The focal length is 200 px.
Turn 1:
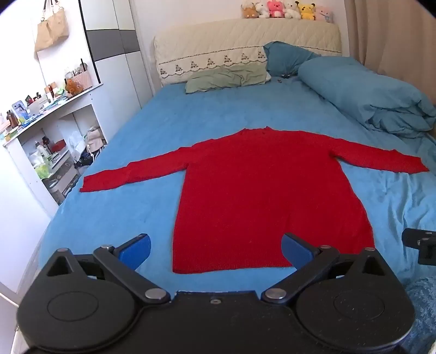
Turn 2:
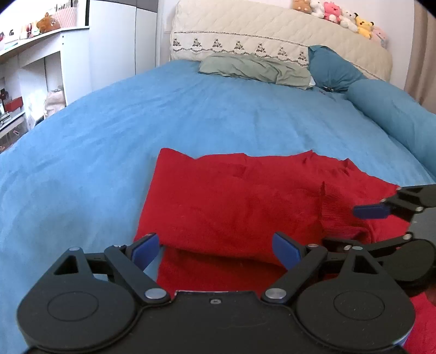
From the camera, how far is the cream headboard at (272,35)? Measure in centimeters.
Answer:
Depth: 107.4 cm.
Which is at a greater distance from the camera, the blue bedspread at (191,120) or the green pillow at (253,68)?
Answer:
The green pillow, it's more distant.
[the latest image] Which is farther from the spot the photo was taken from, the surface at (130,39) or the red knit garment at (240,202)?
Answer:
I'd go with the surface at (130,39).
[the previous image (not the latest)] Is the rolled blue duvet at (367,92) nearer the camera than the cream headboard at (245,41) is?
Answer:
Yes
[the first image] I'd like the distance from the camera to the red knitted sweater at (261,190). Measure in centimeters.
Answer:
48.3 cm or so.
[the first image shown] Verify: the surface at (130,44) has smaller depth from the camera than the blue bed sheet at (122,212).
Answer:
No
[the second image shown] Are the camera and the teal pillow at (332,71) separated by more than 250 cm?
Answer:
No
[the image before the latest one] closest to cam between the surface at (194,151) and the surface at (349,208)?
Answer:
Going with the surface at (349,208).
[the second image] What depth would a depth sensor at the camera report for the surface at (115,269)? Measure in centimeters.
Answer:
Looks like 7.4 cm.
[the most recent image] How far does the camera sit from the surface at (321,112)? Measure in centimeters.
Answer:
Roughly 60.5 cm from the viewpoint.
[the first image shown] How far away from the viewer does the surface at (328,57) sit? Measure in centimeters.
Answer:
103.5 cm or so.
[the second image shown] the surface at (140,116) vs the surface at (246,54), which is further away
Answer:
The surface at (246,54) is more distant.
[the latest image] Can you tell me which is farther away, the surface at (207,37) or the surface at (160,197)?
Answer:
The surface at (207,37) lies farther out.
